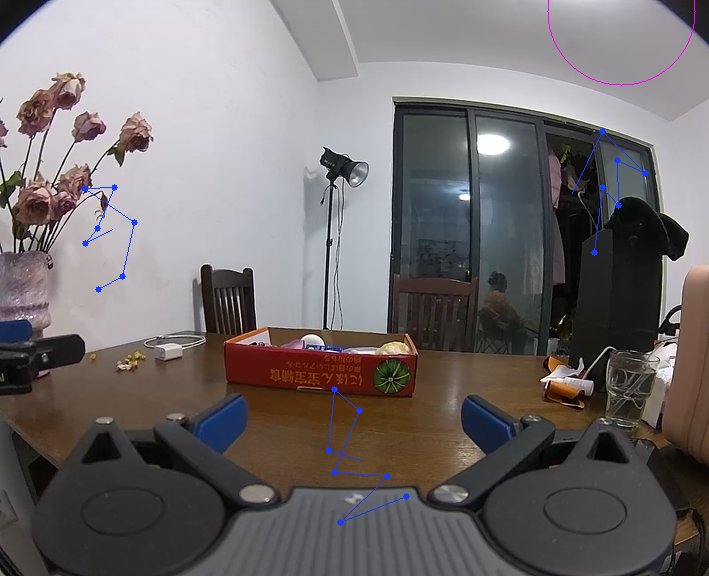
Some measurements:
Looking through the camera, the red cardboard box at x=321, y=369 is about 52.6 centimetres away.
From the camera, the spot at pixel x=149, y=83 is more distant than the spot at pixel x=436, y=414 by 21.2 centimetres.
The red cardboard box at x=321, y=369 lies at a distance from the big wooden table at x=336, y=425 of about 13.6 centimetres.
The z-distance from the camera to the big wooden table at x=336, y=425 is 40.6 centimetres.
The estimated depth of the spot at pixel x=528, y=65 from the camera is 172.4 centimetres.
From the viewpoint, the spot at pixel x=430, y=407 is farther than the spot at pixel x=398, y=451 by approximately 13.6 centimetres.
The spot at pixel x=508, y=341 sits 226.0 centimetres from the camera.
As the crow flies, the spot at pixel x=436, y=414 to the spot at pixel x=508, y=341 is 207.6 centimetres.
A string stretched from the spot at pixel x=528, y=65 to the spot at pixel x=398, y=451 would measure 289.0 centimetres.
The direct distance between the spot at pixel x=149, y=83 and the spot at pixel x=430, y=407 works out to 116.0 centimetres.
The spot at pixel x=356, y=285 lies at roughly 224.4 centimetres from the camera.
